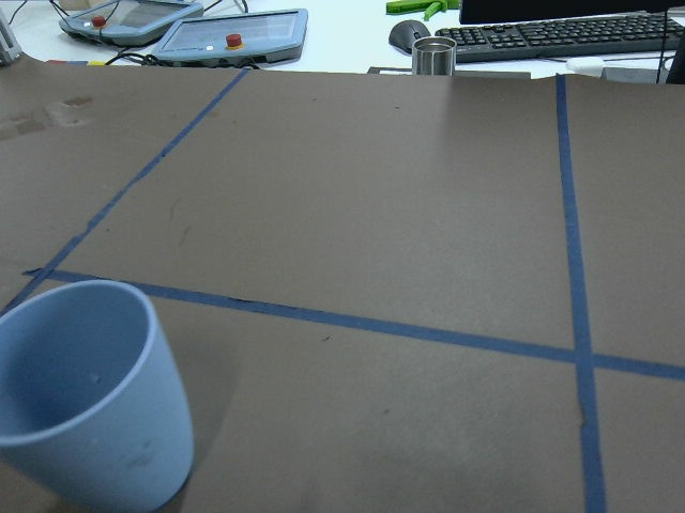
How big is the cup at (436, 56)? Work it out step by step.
Physical span ≈ 5.5 cm
Opposite edges: (412, 56), (455, 56)
Apparent span = 455 - 412 = 43 px
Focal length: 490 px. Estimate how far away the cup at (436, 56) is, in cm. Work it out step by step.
Depth = focal length * physical span / apparent span = 490 * 5.5 / 43 = 62.7 cm
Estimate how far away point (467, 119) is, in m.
0.529
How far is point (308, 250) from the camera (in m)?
0.392
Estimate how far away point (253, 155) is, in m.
0.506
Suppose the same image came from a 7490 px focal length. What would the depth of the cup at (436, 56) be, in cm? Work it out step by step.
Depth = focal length * physical span / apparent span = 7490 * 5.5 / 43 = 958.0 cm
